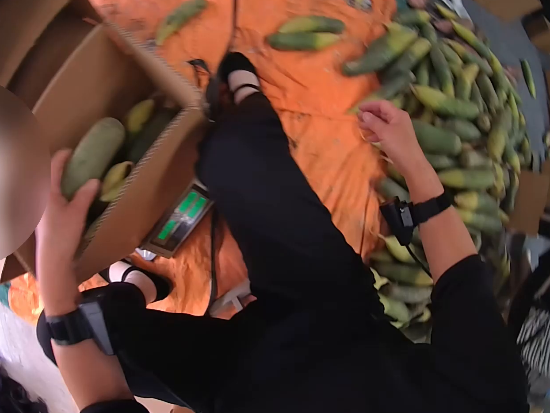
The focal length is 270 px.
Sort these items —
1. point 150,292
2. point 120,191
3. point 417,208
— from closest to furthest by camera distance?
point 120,191, point 417,208, point 150,292

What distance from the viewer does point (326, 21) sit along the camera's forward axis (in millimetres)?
688

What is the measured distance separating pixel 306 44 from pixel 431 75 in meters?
0.428

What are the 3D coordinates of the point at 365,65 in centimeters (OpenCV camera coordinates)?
(28.1, -41.4, 70.2)

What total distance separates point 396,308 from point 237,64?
0.801 metres

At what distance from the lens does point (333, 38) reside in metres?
0.720

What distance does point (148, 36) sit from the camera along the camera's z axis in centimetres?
61.8

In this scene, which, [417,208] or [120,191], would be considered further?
[417,208]

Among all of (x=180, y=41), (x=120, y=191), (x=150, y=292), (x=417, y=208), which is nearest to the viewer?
(x=120, y=191)

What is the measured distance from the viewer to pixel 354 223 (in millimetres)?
763

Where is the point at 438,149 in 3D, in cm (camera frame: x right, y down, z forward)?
(45.6, -15.4, 64.2)

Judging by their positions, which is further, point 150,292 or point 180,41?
point 180,41

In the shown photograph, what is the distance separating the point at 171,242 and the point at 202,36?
57.5 cm

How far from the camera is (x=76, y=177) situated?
265 mm

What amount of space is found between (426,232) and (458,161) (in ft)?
1.530

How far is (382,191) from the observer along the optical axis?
755mm

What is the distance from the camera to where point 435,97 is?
650 mm

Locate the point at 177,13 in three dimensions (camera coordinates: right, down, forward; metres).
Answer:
(-0.264, -0.573, 0.619)

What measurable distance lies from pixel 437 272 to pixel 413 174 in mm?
142

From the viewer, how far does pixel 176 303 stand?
2.240 ft

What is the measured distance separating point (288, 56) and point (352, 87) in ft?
0.695

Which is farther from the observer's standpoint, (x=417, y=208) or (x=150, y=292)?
(x=150, y=292)

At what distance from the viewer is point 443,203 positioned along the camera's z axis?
1.996ft
